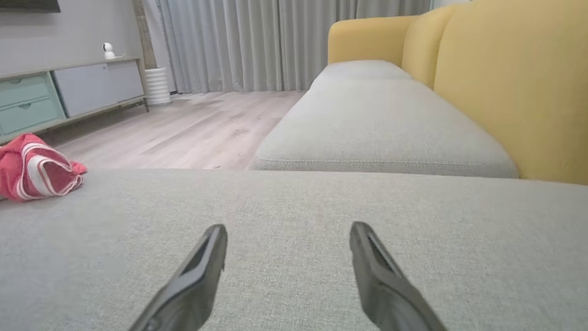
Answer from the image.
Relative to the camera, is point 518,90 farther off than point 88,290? Yes.
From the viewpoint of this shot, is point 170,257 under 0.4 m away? Yes.
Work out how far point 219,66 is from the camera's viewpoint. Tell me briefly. Its depth is about 3.948 m.
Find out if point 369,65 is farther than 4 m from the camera No.
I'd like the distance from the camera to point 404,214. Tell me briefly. It's roughly 0.326 m from the lens.
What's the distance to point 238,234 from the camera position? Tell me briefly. Estimated at 0.299 m.
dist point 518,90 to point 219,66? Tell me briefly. Straight line: 3.709 m.
